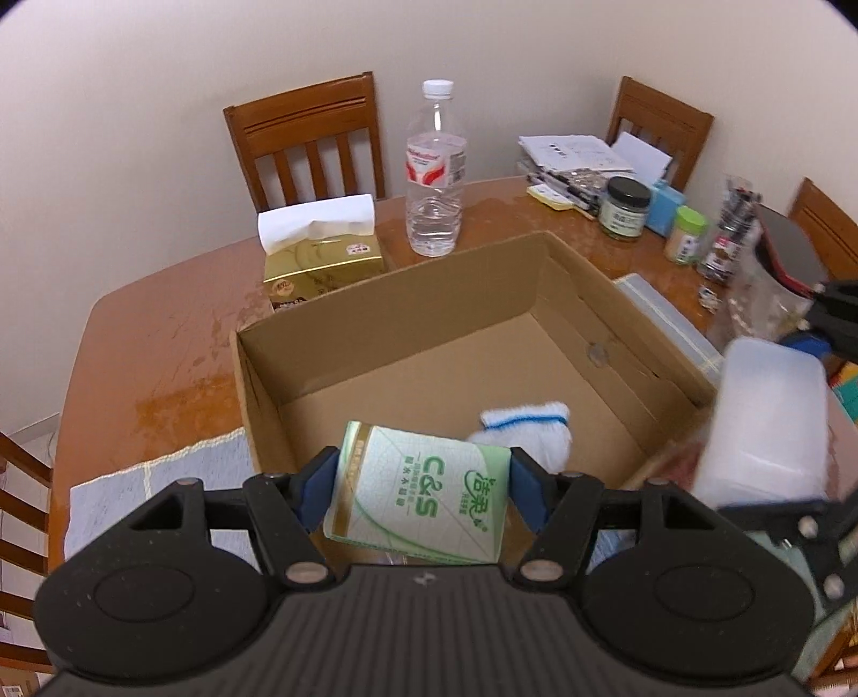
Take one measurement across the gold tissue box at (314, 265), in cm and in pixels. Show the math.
Real size ≈ 13.2 cm
Endpoints: (264, 284), (378, 243)
Size in the image = √((378 − 264)² + (284 − 243)²) = 121 px
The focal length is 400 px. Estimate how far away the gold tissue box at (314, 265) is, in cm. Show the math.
Depth = focal length × real size / size in the image = 400 × 13.2 / 121 = 43.6 cm
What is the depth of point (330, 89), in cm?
81.2
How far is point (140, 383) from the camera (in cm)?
38.5
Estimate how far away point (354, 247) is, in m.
0.423
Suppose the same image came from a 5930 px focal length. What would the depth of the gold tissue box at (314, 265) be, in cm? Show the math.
Depth = focal length × real size / size in the image = 5930 × 13.2 / 121 = 646.9 cm
